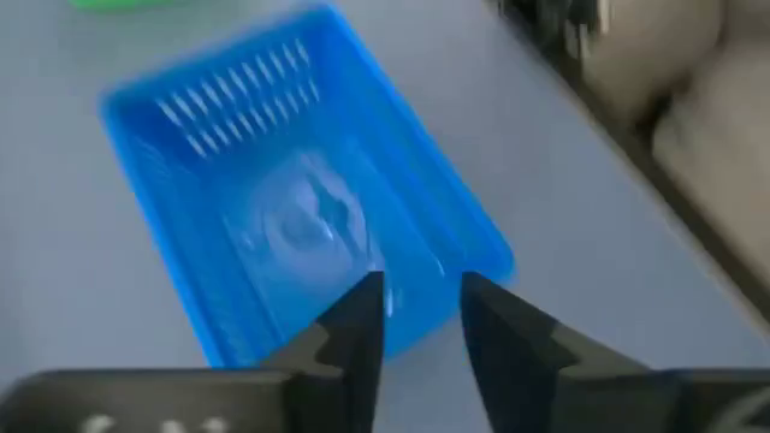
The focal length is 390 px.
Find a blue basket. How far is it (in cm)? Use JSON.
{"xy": [301, 190], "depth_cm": 22.1}
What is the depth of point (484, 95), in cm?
25.0
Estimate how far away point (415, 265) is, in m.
0.21
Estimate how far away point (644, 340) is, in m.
0.20
